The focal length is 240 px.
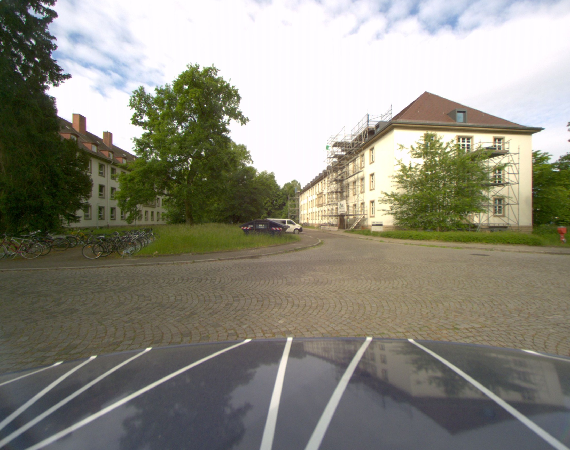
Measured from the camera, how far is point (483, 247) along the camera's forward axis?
46.7ft

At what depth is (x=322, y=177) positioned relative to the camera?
54.9 metres

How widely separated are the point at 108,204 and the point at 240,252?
38.7 meters

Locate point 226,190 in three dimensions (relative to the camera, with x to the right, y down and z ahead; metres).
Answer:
(-8.24, -4.87, 33.42)

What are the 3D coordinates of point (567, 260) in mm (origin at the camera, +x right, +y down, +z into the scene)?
(12419, 1554, 10036)

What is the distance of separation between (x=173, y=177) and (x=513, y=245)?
1295 inches

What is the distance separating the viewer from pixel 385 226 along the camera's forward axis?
26820mm

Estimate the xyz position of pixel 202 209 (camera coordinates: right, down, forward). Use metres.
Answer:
(-11.06, -2.14, 31.98)

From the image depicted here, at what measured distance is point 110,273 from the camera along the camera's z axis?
27.3ft

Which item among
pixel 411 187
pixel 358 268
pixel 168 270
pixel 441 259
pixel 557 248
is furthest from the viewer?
pixel 411 187

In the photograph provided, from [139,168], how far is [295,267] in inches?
1198

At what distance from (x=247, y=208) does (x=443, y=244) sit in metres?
35.3

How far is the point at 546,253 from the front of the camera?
40.2ft

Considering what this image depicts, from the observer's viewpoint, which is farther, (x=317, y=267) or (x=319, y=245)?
(x=319, y=245)

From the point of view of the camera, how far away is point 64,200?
699 inches

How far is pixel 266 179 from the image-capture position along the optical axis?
58.8 meters

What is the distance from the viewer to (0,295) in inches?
222

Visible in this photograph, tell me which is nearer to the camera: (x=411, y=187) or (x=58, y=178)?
(x=58, y=178)

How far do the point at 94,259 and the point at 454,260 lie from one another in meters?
15.5

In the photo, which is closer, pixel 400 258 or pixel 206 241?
pixel 400 258

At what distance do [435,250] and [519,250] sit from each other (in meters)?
4.35

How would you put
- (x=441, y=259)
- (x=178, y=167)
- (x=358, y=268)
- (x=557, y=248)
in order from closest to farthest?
(x=358, y=268)
(x=441, y=259)
(x=557, y=248)
(x=178, y=167)

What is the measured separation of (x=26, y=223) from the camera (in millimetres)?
14317
